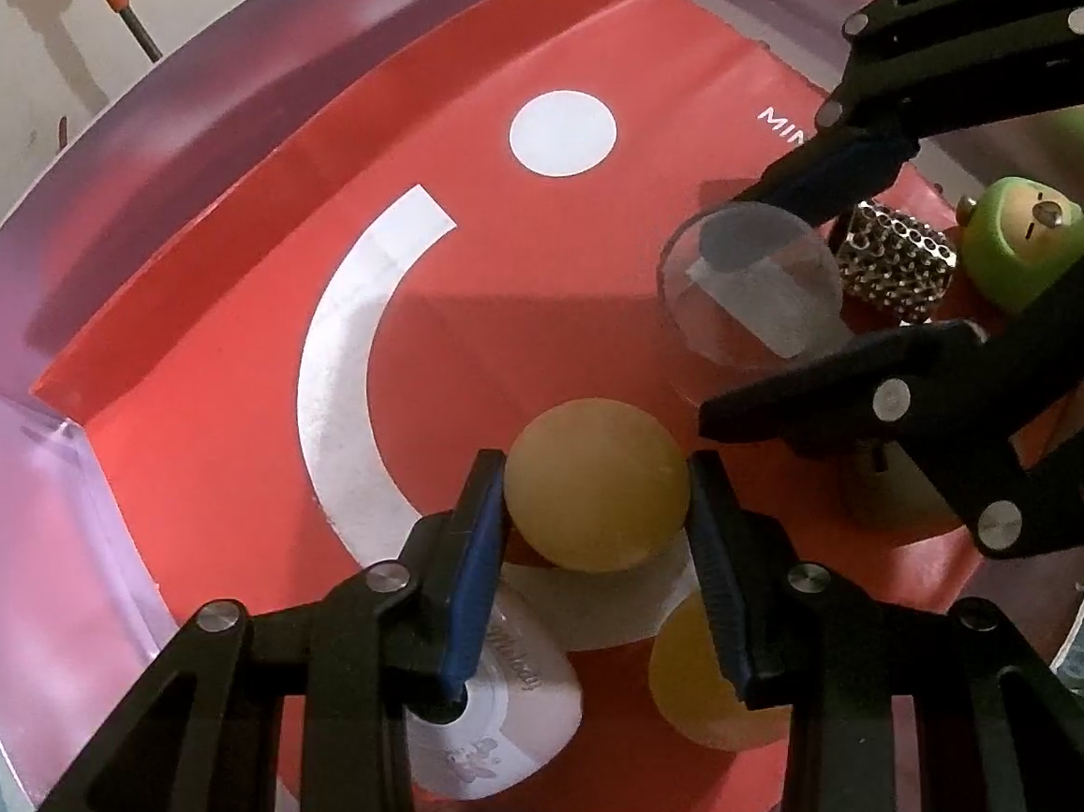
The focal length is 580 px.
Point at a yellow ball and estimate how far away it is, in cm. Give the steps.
Position in the image: (596, 477)
Edges: (504, 485), (689, 485)
Apparent span = 689 - 504 = 185 px
True span ≈ 3.6 cm
Depth = focal length * true span / apparent span = 580 * 3.6 / 185 = 11.3 cm
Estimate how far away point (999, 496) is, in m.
0.065
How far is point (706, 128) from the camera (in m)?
0.168
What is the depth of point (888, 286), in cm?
12.5
